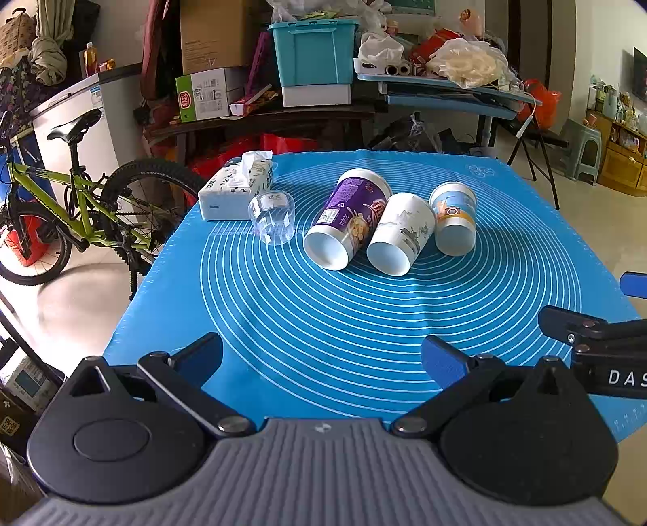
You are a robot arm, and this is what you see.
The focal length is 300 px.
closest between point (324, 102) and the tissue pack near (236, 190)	the tissue pack near (236, 190)
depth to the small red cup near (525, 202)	no small red cup visible
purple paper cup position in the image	(348, 219)
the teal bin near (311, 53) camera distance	904 mm
